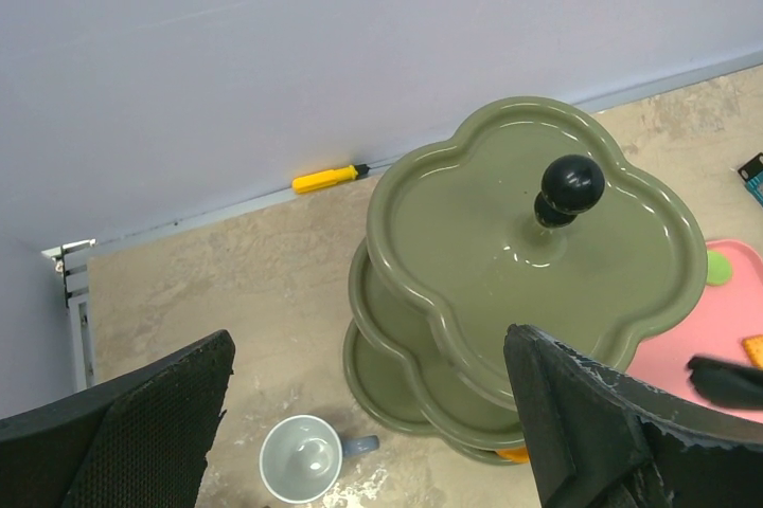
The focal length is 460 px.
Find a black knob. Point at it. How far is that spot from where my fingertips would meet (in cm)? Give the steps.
Where the fingertips would meet: pixel (376, 335), depth ≈ 14.8 cm
Black knob: pixel (572, 185), depth ≈ 21.8 cm
Forward = object depth − fingertip depth = 21.8 − 14.8 = 7.0 cm
Right of the fingertips ≈ 9.1 cm
Down from the fingertips ≈ -6.0 cm
Distance = √(forward² + right² + down²) = √(7.0² + 9.1² + (-6.0)²) = 13.0 cm
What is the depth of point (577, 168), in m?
0.22
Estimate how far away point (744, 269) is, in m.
0.54
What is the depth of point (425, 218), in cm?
28.5
